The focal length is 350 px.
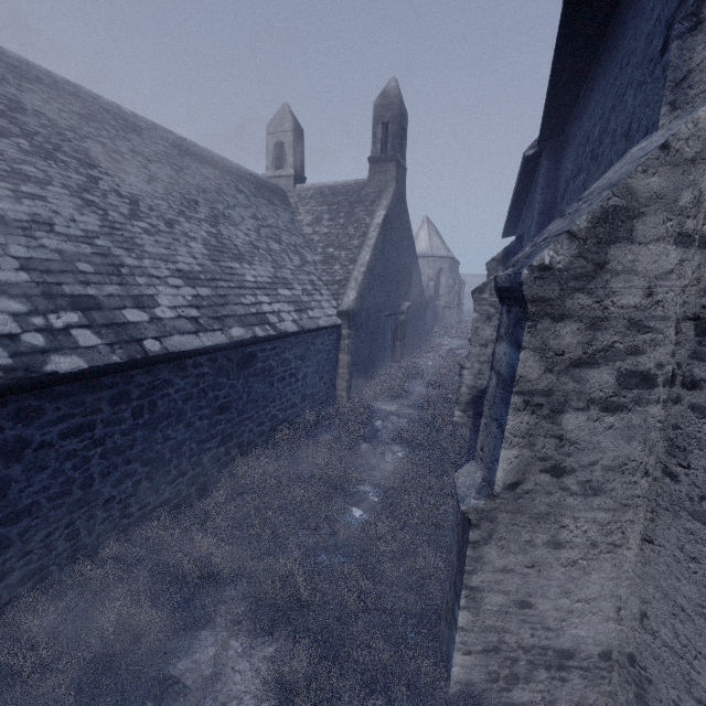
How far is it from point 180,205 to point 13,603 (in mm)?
8134

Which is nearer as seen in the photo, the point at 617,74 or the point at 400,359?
the point at 617,74

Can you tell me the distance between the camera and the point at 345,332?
1120cm

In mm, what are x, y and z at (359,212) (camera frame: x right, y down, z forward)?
(261, -6057, 15203)

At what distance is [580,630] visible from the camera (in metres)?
2.99

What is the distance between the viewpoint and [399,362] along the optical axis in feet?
59.7

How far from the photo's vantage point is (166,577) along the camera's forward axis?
181 inches

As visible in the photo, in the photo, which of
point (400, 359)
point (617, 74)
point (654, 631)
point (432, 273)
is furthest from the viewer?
point (432, 273)

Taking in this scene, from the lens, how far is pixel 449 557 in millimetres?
4660

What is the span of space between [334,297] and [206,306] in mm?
5953

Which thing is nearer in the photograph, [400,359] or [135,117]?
[135,117]

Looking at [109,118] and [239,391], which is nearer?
[239,391]

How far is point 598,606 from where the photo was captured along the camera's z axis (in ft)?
9.64

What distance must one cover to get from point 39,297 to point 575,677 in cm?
697

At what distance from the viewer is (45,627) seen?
3.54m

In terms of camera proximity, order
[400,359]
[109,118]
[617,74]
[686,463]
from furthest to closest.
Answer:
[400,359]
[109,118]
[617,74]
[686,463]

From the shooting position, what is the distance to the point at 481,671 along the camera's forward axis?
10.2 ft

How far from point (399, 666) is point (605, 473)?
8.72ft

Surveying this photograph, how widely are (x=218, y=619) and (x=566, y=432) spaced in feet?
14.2

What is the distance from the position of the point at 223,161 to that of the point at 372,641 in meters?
16.2

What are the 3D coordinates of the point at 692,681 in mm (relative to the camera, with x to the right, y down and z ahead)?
(2483, 2402, 2584)

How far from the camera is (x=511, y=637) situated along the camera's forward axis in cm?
304

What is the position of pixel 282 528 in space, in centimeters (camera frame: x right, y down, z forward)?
(-107, 270, 541)
